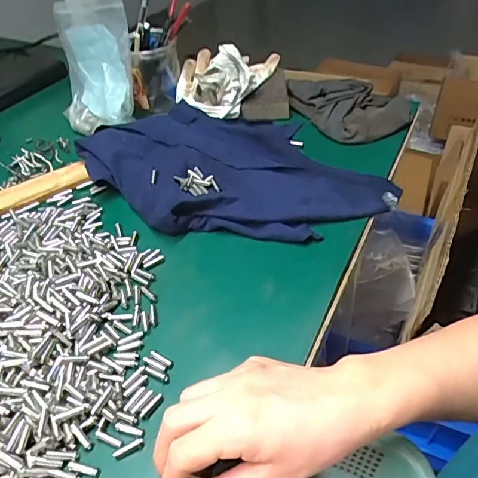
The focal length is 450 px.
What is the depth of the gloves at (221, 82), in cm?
64.0
